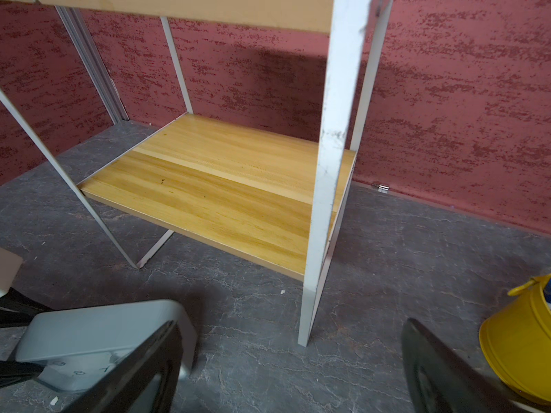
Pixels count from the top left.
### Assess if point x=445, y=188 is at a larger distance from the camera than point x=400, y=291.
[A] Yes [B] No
A

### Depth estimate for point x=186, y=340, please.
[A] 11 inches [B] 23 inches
A

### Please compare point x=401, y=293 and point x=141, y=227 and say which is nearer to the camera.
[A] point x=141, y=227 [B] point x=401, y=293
B

